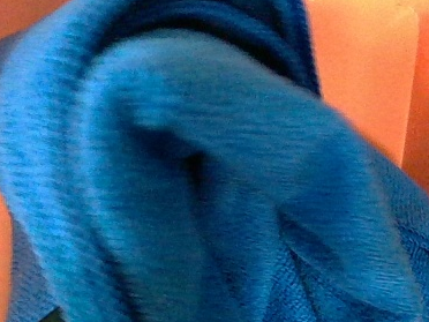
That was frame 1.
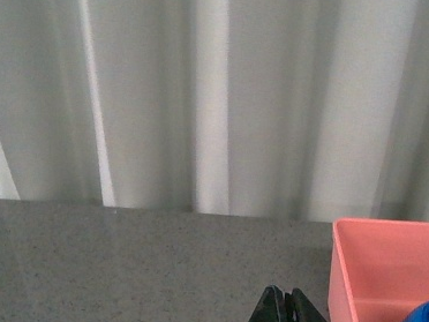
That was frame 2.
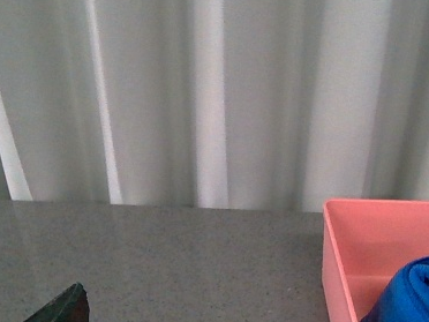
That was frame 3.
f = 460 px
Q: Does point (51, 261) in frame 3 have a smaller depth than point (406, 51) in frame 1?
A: no
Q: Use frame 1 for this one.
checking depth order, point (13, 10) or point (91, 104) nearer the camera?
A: point (91, 104)
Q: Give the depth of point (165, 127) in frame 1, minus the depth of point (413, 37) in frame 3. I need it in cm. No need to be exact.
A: -55 cm
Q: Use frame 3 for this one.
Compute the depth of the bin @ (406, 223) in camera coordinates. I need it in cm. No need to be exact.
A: 52 cm
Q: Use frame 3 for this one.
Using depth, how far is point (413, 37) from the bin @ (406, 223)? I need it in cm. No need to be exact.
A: 26 cm
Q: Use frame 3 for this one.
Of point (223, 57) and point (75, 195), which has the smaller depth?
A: point (223, 57)
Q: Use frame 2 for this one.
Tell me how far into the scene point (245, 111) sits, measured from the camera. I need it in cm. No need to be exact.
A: 59 cm
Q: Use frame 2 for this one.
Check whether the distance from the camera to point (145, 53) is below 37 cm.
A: no
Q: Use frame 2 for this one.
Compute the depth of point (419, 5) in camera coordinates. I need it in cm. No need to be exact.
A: 51 cm
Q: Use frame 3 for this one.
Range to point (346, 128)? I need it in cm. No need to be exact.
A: 65 cm
